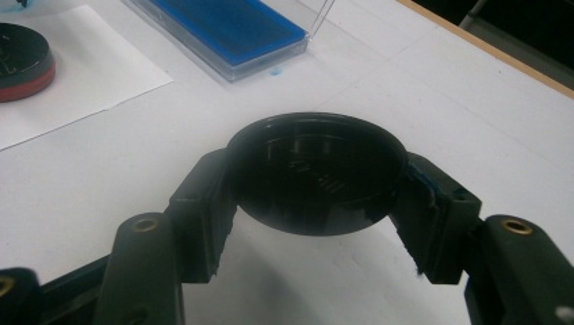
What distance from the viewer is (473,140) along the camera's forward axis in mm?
236

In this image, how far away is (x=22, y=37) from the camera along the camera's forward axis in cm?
16.5

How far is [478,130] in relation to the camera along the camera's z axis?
0.246 m

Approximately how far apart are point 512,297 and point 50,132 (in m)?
0.197

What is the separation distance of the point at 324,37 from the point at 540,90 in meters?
0.250

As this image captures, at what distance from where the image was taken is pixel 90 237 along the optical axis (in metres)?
0.126

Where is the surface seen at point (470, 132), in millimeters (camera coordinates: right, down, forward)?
(152, -25, 242)

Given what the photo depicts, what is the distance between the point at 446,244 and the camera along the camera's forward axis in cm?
7.2

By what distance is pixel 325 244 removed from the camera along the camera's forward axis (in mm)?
150

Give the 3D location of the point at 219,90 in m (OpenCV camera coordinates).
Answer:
(-0.046, -0.050, 0.204)

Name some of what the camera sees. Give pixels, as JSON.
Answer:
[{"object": "round black cap", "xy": [316, 168]}]

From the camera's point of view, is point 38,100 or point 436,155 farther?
point 436,155

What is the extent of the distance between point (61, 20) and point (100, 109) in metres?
0.097

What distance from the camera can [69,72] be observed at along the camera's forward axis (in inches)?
7.15

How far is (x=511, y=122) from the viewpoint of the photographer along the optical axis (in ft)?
0.873

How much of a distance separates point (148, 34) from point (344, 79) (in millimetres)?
159

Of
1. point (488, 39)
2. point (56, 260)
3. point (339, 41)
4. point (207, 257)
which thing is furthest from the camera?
point (488, 39)

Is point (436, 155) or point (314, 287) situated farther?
point (436, 155)
